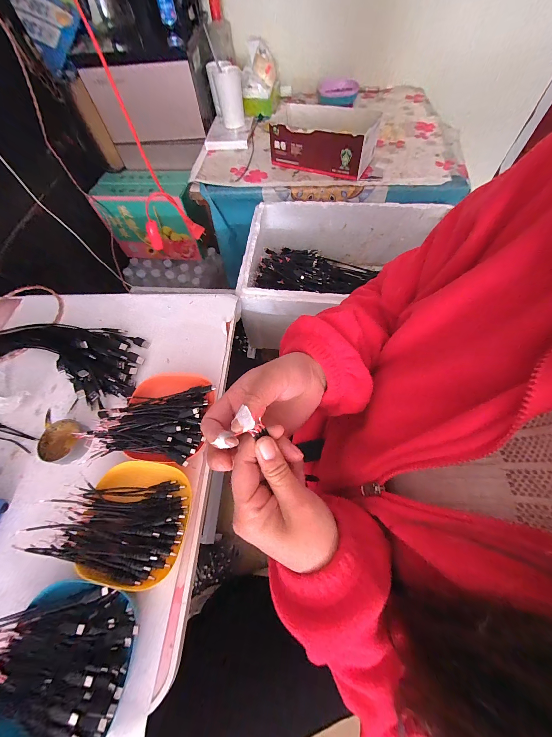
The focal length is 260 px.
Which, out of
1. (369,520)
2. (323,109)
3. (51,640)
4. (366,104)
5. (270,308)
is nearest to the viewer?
(369,520)

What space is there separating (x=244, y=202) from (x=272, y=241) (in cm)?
12.6

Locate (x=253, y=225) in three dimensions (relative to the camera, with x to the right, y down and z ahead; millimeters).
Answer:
(-59, -372, 671)

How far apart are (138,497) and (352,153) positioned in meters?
0.82

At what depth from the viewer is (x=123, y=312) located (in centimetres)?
53.6

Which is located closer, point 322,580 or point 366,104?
point 322,580

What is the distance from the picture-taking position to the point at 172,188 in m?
0.88

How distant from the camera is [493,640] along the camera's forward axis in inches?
5.05

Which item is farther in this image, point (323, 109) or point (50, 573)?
point (323, 109)

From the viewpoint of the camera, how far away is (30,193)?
646mm

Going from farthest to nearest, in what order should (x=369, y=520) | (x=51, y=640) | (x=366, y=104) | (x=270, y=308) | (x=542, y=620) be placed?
(x=366, y=104)
(x=270, y=308)
(x=51, y=640)
(x=369, y=520)
(x=542, y=620)

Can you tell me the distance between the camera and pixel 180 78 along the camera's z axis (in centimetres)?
68.2

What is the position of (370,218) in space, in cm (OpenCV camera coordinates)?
(25.4, -40.4, 69.9)

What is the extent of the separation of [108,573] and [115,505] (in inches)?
2.89

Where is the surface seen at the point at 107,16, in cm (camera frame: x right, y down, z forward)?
(-45.4, -95.0, 69.8)

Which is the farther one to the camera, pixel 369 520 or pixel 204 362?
pixel 204 362

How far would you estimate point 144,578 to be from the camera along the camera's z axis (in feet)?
1.00

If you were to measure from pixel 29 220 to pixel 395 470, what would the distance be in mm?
963

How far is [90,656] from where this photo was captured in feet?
0.92

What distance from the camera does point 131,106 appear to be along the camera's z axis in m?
0.72

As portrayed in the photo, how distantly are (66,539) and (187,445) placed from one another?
0.18 m

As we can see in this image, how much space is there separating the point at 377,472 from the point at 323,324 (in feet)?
0.50

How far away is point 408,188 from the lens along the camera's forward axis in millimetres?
653
